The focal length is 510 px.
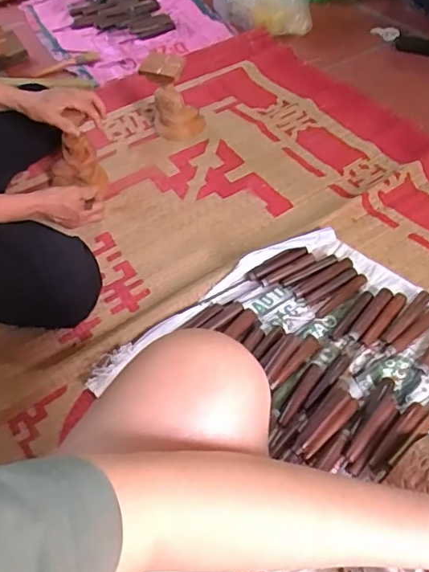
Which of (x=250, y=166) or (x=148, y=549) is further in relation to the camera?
(x=250, y=166)

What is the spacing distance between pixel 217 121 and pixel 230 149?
0.12 meters

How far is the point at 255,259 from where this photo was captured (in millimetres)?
862

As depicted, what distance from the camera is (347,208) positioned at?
0.94 m

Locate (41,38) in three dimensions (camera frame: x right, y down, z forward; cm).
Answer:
(-50.2, -71.9, 146.7)

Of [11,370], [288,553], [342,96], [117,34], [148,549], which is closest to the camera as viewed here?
[148,549]

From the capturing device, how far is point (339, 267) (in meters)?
0.86

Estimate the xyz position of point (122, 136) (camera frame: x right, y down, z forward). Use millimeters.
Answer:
(-210, -342, 1160)

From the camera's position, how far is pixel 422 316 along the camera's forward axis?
2.565ft

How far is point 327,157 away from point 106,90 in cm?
61.2

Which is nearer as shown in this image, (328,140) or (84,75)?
(328,140)

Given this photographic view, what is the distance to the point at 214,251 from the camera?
0.93m

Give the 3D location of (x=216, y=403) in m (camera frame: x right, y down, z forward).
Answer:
(0.001, 0.078, 0.345)

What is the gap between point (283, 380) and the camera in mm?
747

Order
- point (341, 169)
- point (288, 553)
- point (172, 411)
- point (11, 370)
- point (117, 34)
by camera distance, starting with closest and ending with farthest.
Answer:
point (288, 553) < point (172, 411) < point (11, 370) < point (341, 169) < point (117, 34)

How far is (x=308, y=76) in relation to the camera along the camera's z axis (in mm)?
1303

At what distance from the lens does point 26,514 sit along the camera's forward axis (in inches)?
8.79

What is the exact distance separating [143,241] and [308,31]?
891 mm

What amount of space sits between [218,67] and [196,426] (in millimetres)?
1164

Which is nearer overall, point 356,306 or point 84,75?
point 356,306

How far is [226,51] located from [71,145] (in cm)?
59.4

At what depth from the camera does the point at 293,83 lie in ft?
4.25

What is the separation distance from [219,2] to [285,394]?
1196 mm
